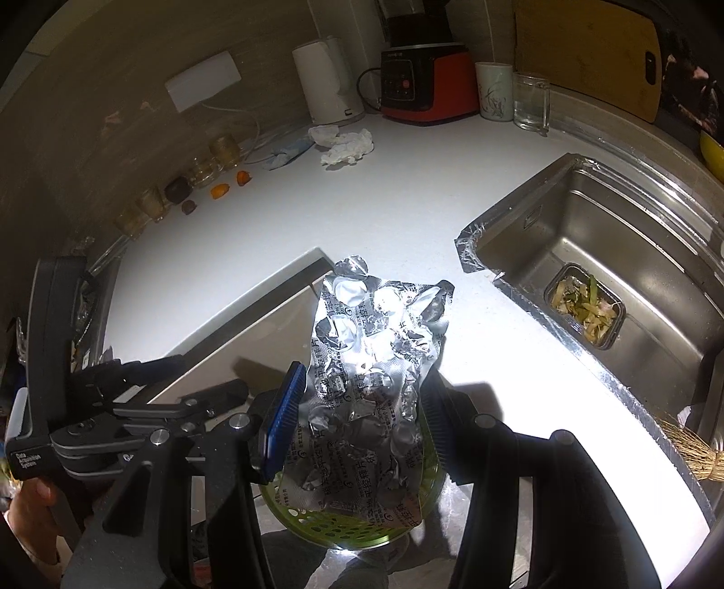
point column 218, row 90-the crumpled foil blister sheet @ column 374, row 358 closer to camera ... The crumpled foil blister sheet @ column 374, row 358.
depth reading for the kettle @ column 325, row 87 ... 55 cm.
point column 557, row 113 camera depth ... 40 cm.
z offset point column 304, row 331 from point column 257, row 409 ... 33 cm.
